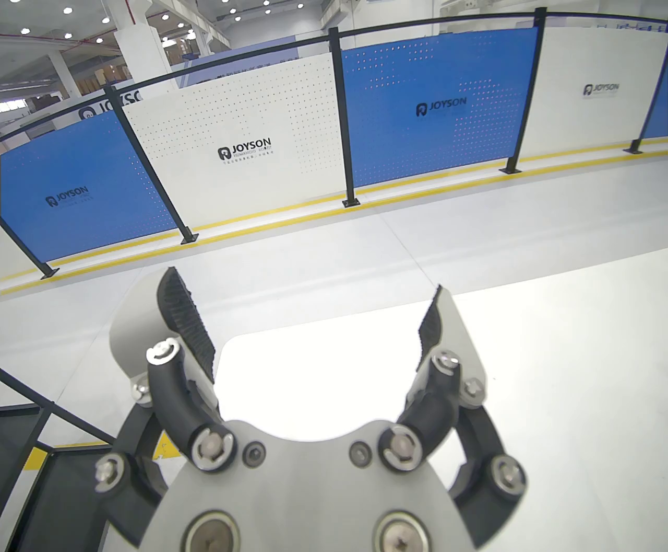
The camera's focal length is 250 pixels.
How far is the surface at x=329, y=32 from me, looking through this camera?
roughly 1.50 m
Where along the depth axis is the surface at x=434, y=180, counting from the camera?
roughly 2.15 m
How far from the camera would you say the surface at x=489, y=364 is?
roughly 0.36 m
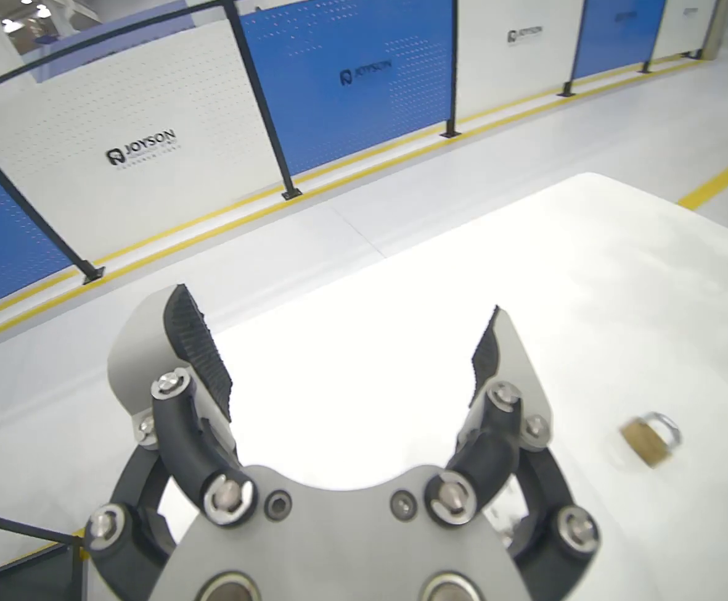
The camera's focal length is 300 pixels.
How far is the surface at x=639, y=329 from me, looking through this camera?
roughly 0.40 m
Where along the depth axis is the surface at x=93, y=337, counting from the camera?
roughly 1.48 m
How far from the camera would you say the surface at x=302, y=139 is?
roughly 2.01 m
